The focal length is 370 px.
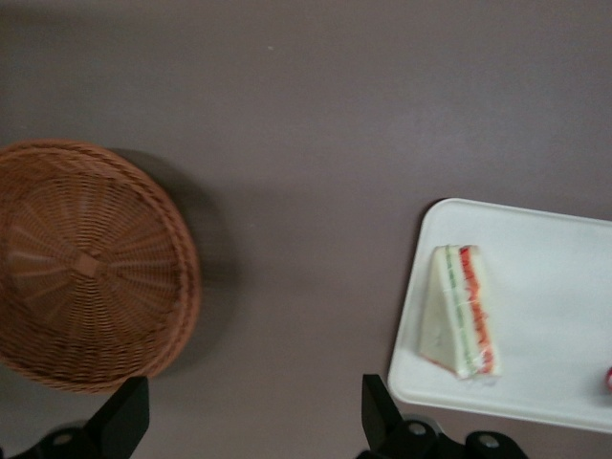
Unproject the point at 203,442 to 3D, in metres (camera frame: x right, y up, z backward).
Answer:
(-0.143, -0.282, -0.499)

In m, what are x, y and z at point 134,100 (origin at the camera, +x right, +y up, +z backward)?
(-0.196, 0.150, -0.416)

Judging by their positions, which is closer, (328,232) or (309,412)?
(328,232)

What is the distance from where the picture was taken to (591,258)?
429 mm

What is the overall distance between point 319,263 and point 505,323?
9.33 inches

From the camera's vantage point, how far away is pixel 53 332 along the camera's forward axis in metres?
0.46

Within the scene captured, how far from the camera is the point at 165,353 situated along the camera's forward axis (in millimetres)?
417

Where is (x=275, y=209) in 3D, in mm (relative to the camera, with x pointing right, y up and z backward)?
(-38, 28, -434)

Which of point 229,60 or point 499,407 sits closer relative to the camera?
point 229,60

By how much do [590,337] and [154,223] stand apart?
0.54 meters

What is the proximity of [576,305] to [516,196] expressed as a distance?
154 mm

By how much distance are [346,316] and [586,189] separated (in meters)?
0.31

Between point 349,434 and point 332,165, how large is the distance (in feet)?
1.15

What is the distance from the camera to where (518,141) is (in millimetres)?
408

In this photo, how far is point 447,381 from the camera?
1.526 ft

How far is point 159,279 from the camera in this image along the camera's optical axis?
0.44m

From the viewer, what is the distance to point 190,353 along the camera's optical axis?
474 mm

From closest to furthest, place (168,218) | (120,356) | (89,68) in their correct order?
(168,218) → (89,68) → (120,356)

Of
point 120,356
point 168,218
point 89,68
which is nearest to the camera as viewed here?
point 168,218

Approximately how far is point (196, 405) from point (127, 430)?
1.340 feet

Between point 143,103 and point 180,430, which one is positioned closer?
point 143,103

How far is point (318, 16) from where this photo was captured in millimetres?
392

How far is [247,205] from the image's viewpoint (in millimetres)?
434
